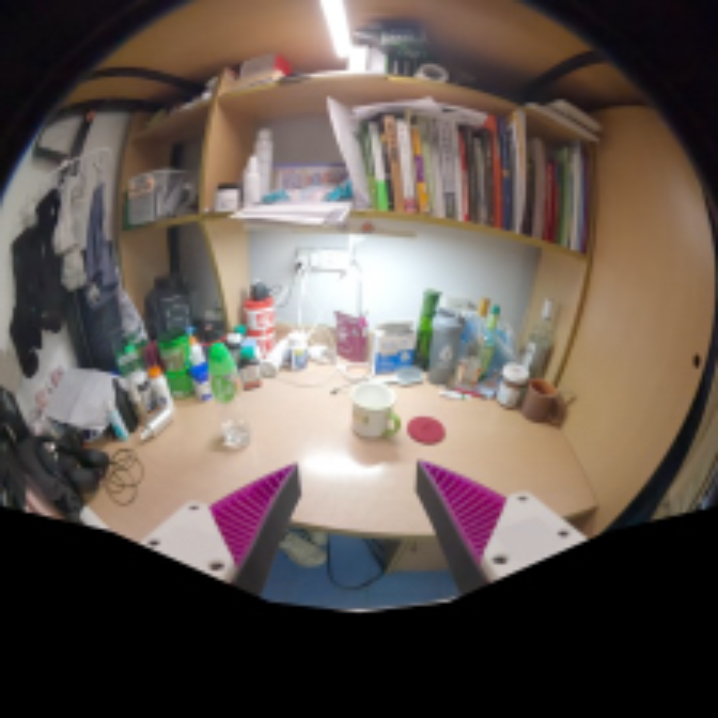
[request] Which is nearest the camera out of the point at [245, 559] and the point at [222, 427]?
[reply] The nearer one is the point at [245, 559].
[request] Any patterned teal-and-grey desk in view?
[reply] no
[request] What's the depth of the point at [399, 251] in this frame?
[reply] 91.2 centimetres or so.
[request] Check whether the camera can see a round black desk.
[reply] no
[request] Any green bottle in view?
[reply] yes
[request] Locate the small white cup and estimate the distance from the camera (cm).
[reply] [376, 415], 56.2 centimetres
